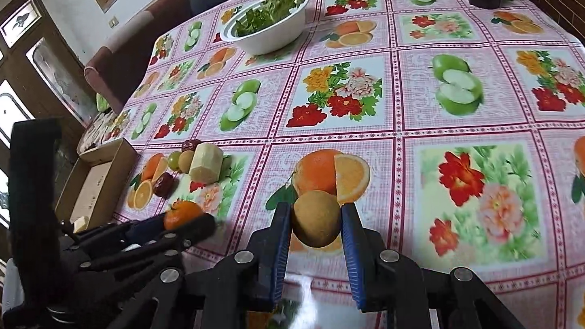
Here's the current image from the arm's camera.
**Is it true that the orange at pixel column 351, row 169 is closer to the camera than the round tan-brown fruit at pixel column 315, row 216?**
No

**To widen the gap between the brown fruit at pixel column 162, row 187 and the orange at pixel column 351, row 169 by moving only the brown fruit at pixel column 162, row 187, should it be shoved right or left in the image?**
Left

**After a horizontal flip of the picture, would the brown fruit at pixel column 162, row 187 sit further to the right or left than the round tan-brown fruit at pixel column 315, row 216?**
Right

